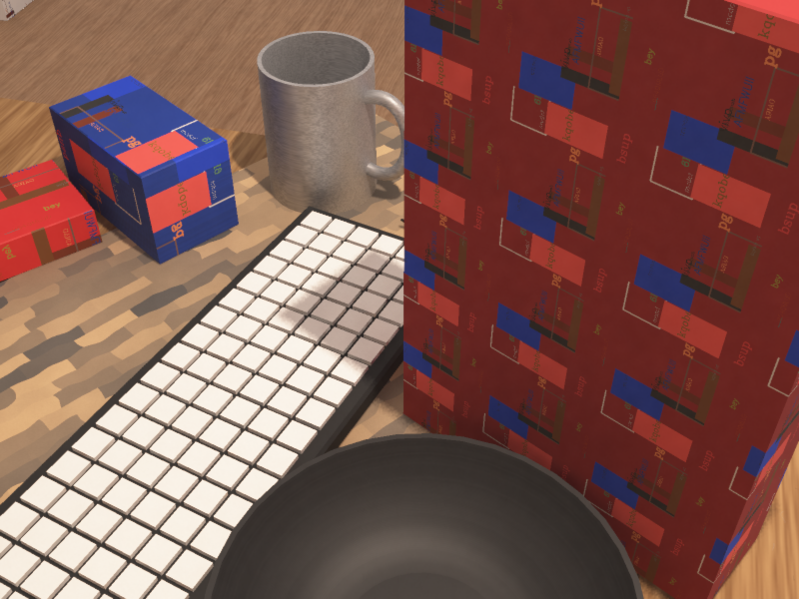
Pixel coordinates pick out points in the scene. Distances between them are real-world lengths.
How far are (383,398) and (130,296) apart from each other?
0.193 metres

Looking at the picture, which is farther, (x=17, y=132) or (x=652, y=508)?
(x=17, y=132)

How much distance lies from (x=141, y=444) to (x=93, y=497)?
0.038 m

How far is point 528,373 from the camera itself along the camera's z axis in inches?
17.92

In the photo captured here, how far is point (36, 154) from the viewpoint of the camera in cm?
76.5

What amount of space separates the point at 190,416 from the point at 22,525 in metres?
0.102

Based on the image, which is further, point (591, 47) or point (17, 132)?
point (17, 132)

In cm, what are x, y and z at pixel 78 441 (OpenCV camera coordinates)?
(-17.5, 7.8, 51.9)

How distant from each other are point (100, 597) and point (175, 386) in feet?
0.440

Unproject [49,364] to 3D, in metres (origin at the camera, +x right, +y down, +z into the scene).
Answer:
(-0.216, 0.040, 0.586)

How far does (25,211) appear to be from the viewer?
65.5 centimetres

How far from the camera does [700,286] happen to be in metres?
0.357

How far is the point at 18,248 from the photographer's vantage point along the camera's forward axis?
0.638 metres

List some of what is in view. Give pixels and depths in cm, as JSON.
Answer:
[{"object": "box", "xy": [147, 167], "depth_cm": 61.8}, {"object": "keyboard", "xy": [213, 421], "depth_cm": 53.3}]

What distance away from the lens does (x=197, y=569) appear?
46.0 cm

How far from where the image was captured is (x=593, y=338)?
16.21 inches

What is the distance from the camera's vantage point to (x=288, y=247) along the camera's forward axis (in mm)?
646

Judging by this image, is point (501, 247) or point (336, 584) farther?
point (336, 584)
